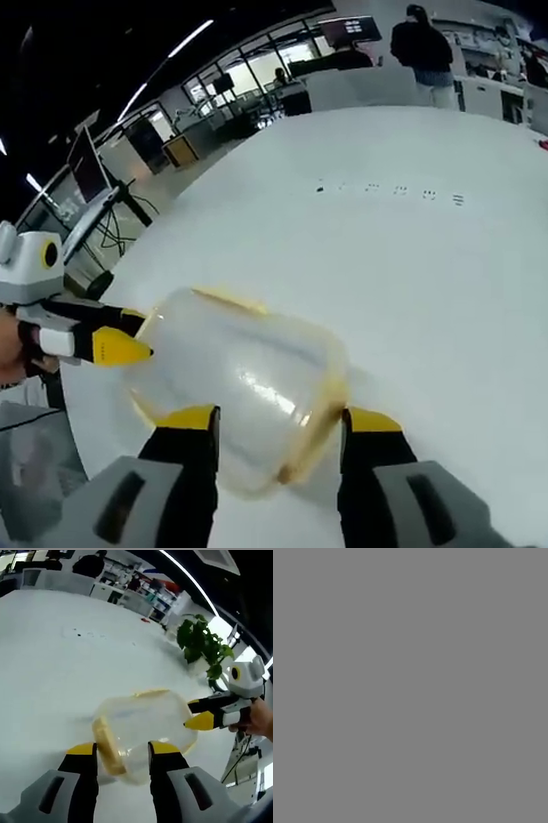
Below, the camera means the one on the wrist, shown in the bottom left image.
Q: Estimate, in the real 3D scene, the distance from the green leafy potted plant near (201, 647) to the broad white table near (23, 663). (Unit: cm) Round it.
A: Roughly 65 centimeters in a straight line.
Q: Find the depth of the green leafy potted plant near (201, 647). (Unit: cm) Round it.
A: About 50 centimeters.
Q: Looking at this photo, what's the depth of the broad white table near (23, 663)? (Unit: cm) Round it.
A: It's 15 centimeters away.
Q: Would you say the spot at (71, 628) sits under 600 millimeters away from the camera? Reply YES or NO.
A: YES
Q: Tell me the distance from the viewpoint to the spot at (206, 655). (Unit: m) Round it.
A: The spot at (206, 655) sits about 0.51 meters away.
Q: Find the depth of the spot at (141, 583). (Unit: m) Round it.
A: About 3.11 meters from the camera.
